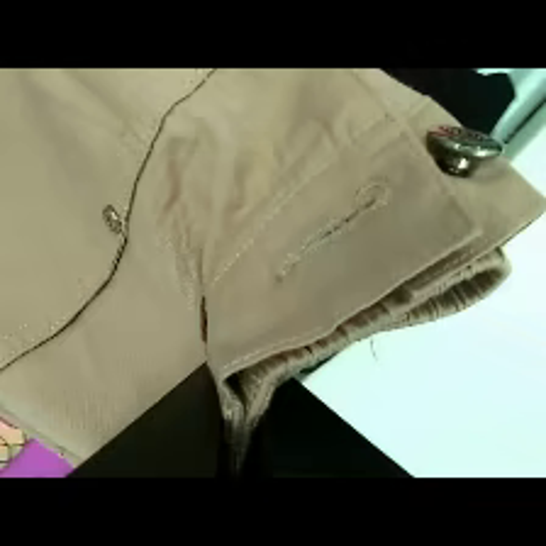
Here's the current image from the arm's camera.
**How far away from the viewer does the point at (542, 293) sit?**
37.4 cm

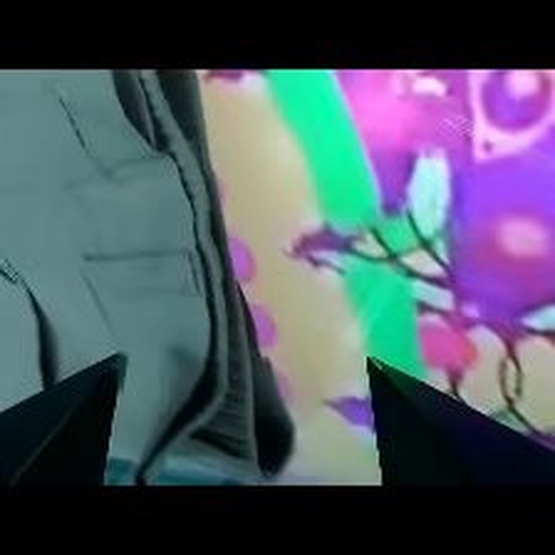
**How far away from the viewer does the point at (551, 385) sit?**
18.3 cm

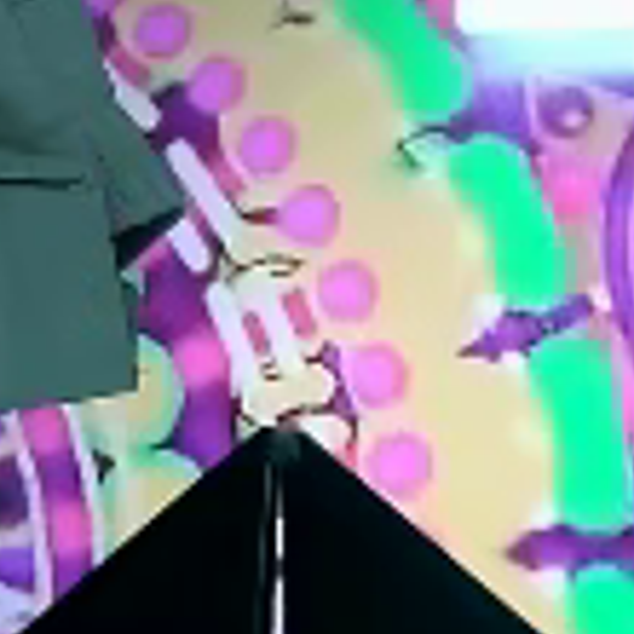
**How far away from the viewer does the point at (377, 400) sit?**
40.1 cm

